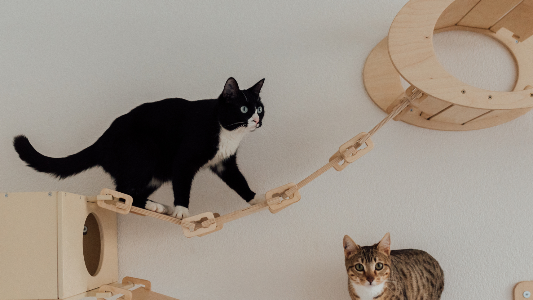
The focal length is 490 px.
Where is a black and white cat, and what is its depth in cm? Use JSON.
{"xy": [166, 146], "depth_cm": 124.9}
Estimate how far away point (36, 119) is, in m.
1.430
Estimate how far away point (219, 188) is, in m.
1.404
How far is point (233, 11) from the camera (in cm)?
144.6
